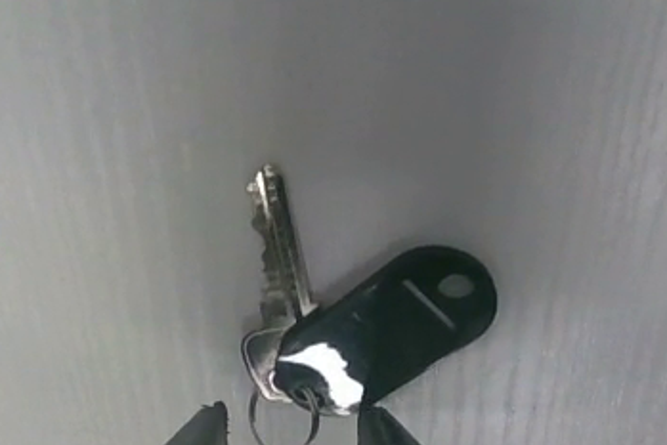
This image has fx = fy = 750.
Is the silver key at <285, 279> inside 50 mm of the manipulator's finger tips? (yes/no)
yes
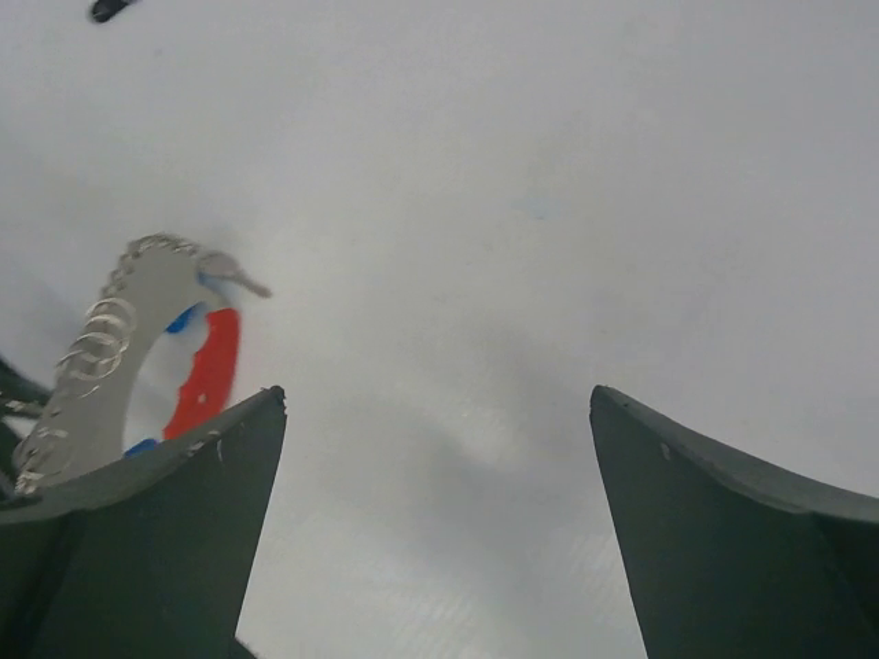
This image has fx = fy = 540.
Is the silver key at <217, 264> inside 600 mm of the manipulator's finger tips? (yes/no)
yes
